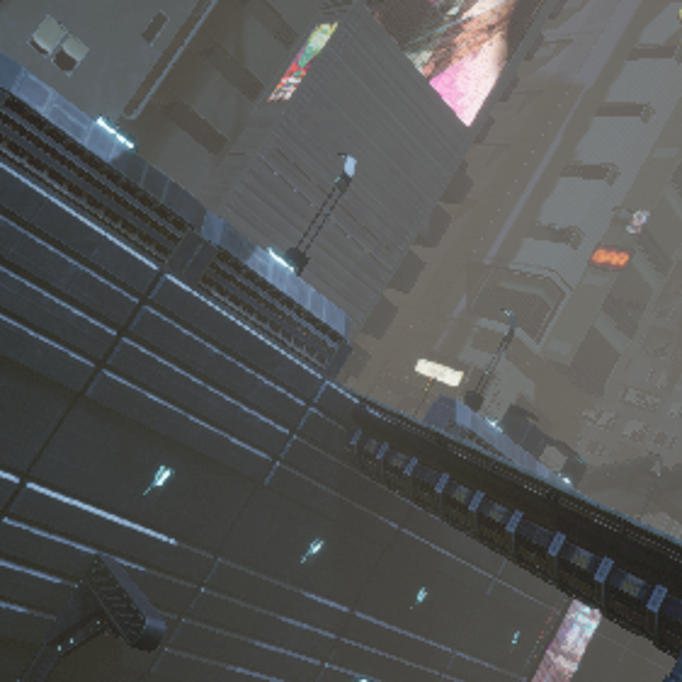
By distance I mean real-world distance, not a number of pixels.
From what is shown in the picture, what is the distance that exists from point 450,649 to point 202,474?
13655 mm

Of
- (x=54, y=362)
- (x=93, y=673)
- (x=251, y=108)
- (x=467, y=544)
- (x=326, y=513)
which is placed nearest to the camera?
(x=54, y=362)

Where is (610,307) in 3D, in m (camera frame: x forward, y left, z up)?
(57.40, -20.76, 2.59)

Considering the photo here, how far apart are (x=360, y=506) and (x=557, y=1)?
29.5 metres

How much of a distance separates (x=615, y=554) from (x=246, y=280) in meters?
12.0

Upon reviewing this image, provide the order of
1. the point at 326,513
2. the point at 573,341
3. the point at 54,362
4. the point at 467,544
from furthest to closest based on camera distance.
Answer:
the point at 573,341 → the point at 467,544 → the point at 326,513 → the point at 54,362

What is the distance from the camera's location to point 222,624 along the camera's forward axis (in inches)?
920

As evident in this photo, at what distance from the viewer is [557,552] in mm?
17105

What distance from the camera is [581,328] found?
56.5 meters

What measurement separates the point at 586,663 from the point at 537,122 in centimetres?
4731

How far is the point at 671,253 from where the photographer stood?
6071cm

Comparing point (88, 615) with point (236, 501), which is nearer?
point (88, 615)

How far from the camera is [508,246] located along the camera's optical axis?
62.0m

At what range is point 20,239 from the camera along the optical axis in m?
18.1

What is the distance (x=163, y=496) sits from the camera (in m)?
21.6

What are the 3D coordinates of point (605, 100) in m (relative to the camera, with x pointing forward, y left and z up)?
(62.58, -22.17, 19.92)

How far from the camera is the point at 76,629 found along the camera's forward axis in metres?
19.9

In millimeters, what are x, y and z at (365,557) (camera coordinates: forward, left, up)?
(26220, -958, -7298)

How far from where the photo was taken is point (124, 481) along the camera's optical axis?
20934mm

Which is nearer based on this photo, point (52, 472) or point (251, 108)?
point (52, 472)

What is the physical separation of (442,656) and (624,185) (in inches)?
1702

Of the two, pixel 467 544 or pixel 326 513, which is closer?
pixel 326 513

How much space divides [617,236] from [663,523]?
24.5m
